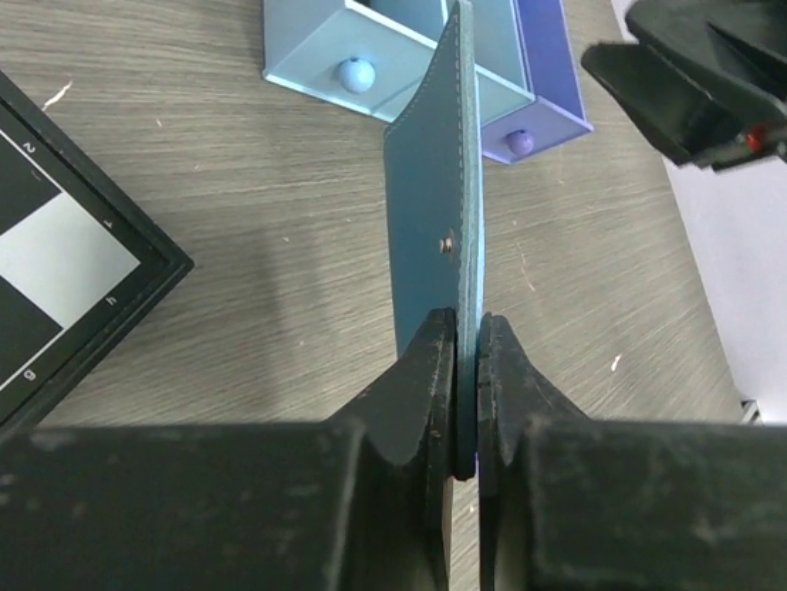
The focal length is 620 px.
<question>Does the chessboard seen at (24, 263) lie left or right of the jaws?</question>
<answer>Left.</answer>
